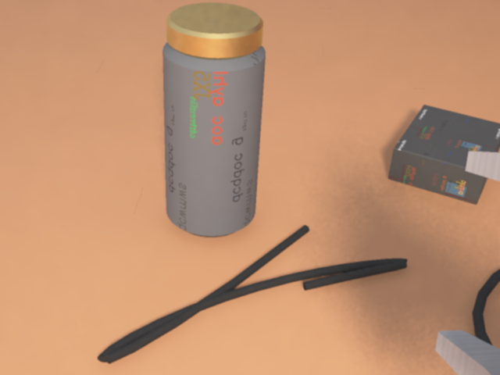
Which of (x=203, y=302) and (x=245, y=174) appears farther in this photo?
(x=245, y=174)

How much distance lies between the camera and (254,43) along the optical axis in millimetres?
384

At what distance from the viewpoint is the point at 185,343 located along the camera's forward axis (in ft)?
1.214

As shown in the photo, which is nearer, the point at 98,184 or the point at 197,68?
the point at 197,68

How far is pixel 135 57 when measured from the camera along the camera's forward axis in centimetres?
68.6

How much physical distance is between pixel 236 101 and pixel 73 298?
0.146 m

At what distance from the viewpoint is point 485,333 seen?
0.379 metres

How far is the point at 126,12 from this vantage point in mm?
794

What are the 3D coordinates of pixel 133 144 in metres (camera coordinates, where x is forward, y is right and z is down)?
(0.543, -0.092, -0.033)

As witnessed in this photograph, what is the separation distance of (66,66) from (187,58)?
315 millimetres

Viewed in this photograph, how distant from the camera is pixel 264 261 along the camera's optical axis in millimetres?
424

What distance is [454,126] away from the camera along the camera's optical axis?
53.5 centimetres

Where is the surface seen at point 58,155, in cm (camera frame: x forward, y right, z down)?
(52.4, -14.6, -2.4)

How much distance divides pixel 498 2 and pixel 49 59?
22.50 inches

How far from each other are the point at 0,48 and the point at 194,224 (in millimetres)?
367

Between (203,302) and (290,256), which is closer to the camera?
(203,302)

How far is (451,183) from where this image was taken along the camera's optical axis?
1.626ft
